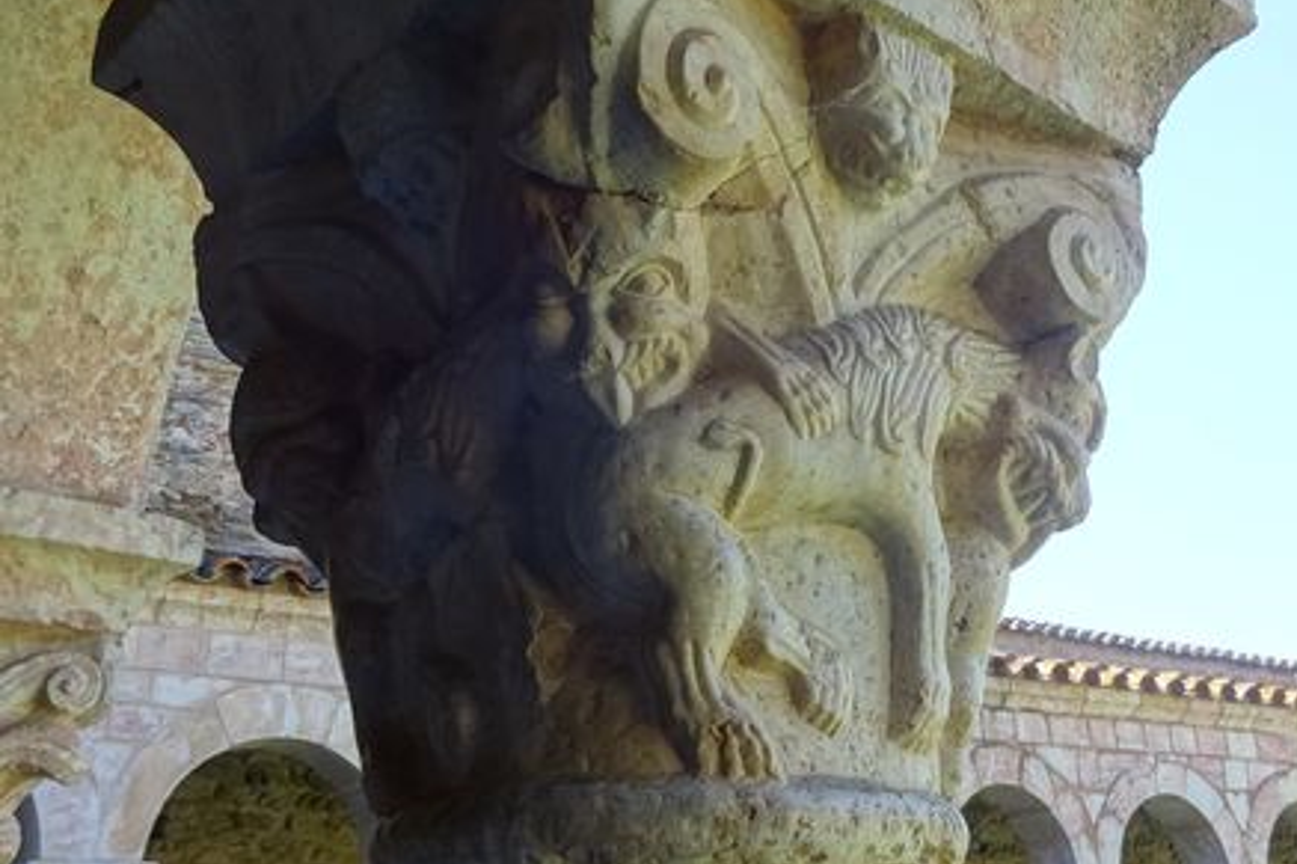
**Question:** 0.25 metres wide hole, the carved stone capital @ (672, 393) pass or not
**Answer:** No.

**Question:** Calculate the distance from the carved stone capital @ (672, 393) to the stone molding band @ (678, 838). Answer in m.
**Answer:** The distance is about 0.25 metres.

